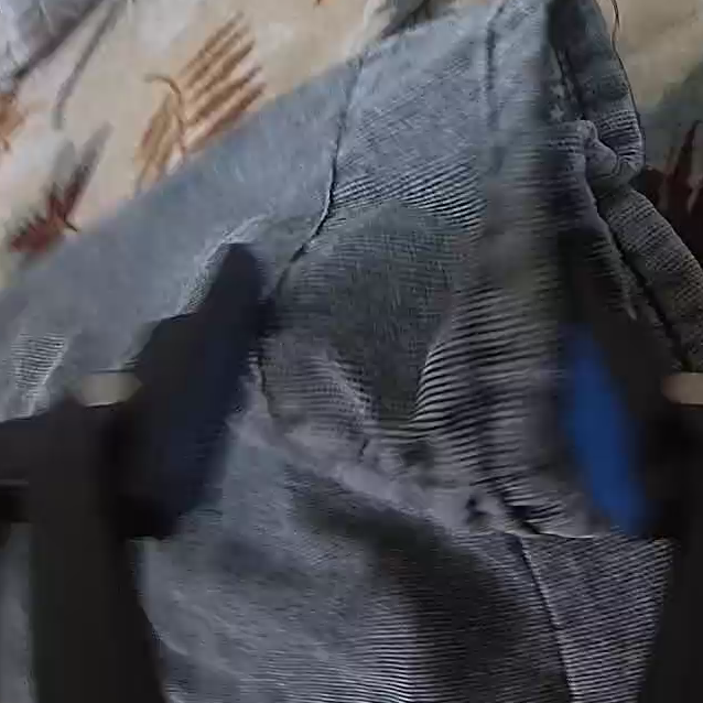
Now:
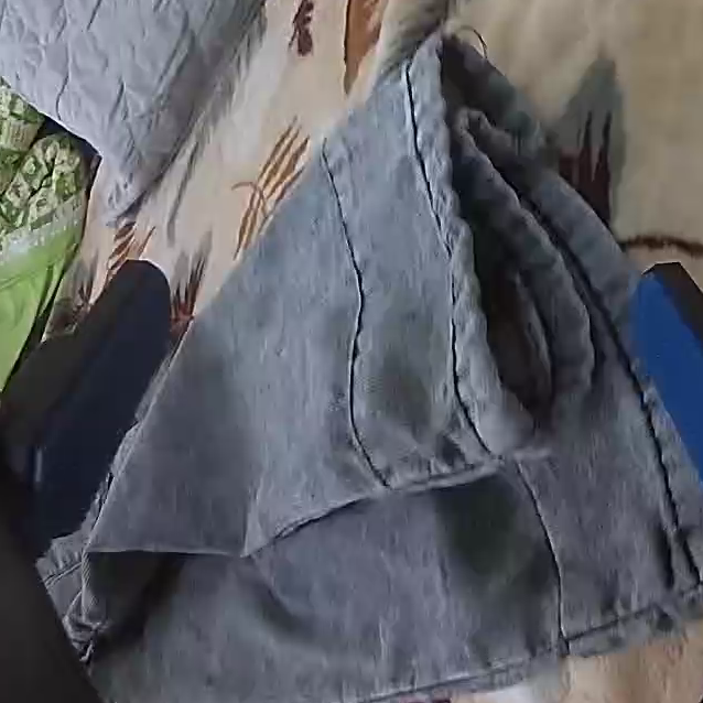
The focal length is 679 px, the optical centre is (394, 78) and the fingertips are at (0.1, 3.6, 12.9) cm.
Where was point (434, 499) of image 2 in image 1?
[407, 599]
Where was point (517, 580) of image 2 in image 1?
out of view
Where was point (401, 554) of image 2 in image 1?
[344, 650]
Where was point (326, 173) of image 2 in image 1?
[349, 106]
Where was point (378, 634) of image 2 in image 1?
out of view
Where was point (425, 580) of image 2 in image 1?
[377, 688]
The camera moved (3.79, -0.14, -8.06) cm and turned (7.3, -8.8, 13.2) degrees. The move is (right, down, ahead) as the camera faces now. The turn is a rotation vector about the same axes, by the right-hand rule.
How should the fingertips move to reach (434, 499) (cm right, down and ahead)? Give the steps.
Same point in image 1: (407, 599)
Lens distortion: too large to triangulate
Estimated depth ≈ 18.6 cm
Right of the camera ≈ 1.3 cm
Down from the camera ≈ 13.4 cm
Offset = (right, down, depth) − fingertips = (1.3, 13.4, 18.6) − (0.1, 3.6, 12.9) = (1.2, 9.8, 5.7) cm
Between the fingers? no
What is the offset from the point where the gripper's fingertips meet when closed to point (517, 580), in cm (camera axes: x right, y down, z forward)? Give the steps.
Same point in image 1: out of view, so can't triangulate
Estimated depth ≈ 15.0 cm
Right of the camera ≈ 3.5 cm
Down from the camera ≈ 14.1 cm
Offset = (right, down, depth) − fingertips = (3.5, 14.1, 15.0) − (0.1, 3.6, 12.9) = (3.4, 10.5, 2.1) cm
Between the fingers? no
